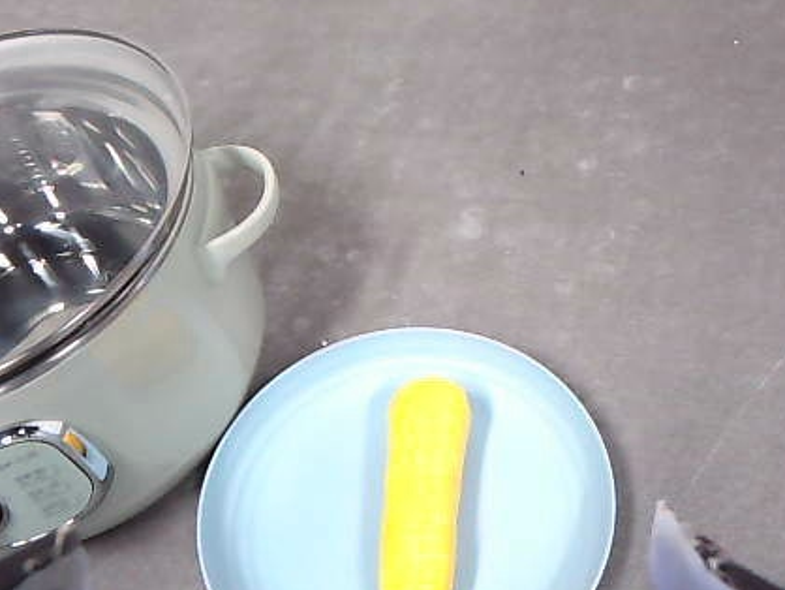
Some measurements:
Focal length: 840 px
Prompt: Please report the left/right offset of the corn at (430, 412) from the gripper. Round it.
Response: 1 inch right

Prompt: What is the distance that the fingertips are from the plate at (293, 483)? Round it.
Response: 12 inches

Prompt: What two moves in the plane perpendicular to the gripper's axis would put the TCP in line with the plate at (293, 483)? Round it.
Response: left by 2 inches, then down by 5 inches

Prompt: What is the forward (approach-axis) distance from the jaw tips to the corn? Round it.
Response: 10 inches

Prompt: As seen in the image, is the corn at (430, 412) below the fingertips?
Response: no

